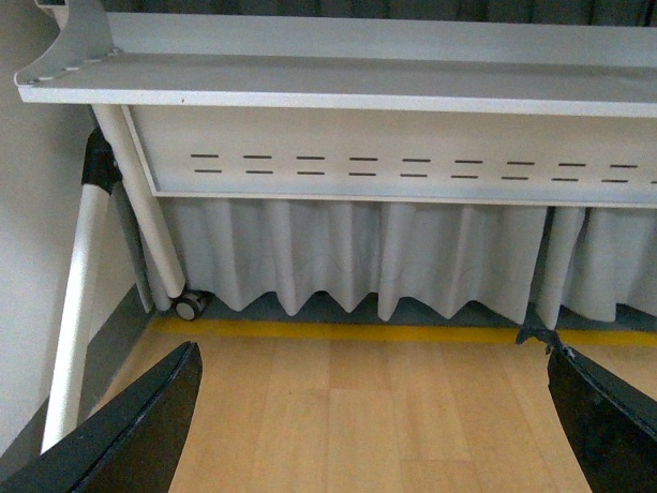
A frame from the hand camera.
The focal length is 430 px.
The spot at [484, 452] has a depth from the camera of 684 mm.
The spot at [207, 445] has a depth from the camera of 689 mm.
The spot at [644, 464] has a depth from the camera of 71 mm.
The spot at [295, 297] has a depth from the camera of 890 mm.
The spot at [527, 15] has a depth from the camera of 694 mm.
